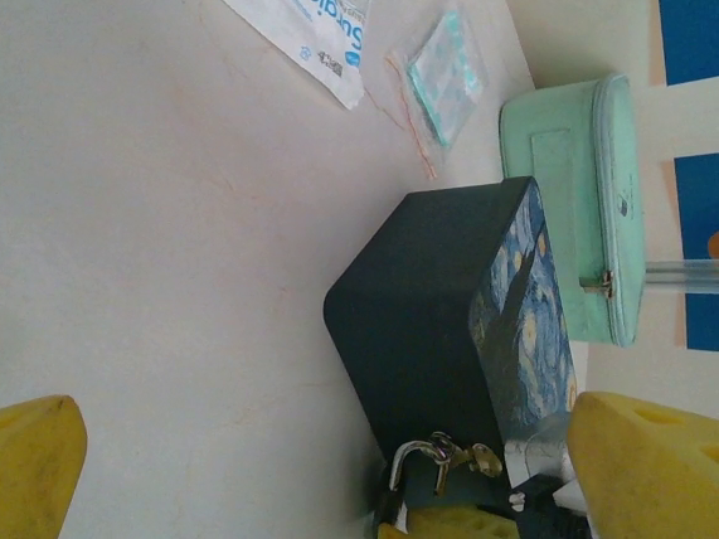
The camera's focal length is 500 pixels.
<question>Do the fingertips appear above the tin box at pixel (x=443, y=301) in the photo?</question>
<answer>No.</answer>
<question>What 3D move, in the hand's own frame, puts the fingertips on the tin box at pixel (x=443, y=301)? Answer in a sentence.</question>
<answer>Go 49 mm to the right, 38 mm down and 100 mm forward.</answer>
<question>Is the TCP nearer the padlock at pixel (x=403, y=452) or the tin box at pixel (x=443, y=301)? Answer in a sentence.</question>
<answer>The tin box is the closer one.</answer>
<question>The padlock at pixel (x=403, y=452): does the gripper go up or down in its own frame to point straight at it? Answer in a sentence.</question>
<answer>Move down.</answer>
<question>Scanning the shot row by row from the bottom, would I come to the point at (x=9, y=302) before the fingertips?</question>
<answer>No.</answer>
